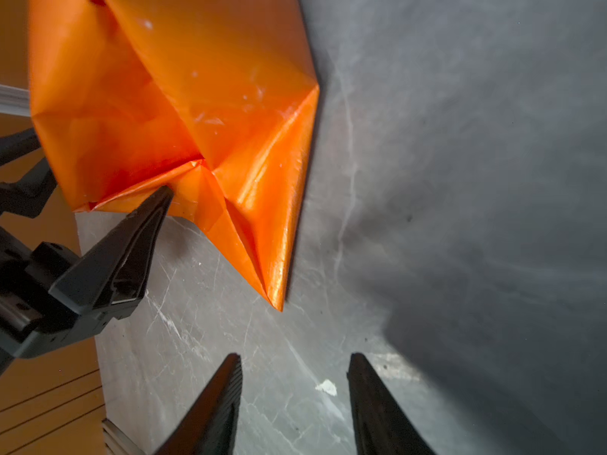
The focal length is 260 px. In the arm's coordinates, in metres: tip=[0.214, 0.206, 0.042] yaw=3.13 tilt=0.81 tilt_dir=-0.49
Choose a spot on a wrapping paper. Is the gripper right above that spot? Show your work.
Wrapping paper: pixel (176, 90)
Where the gripper would land: (343, 333)
Offset right in the picture ≈ -0.035 m
Offset up in the picture ≈ 0.094 m
Picture right, in the arm's axes = (cos(yaw), sin(yaw)) = (cos(3.13), sin(3.13)) = (-1.000, 0.012)
Picture up, in the arm's axes = (-sin(yaw), cos(yaw)) = (-0.012, -1.000)
Move = offset right × picture right + offset up × picture up = -0.035 × (-1.000, 0.012) + 0.094 × (-0.012, -1.000) = (0.034, -0.094) m
New position = tip + move = (0.214, 0.206) + (0.034, -0.094) = (0.248, 0.112) m
Length of the move = √(0.034² + (-0.094)²) = 0.100 m
Lined up (within 0.02 m)? 0.100 ≥ 0.02, so no
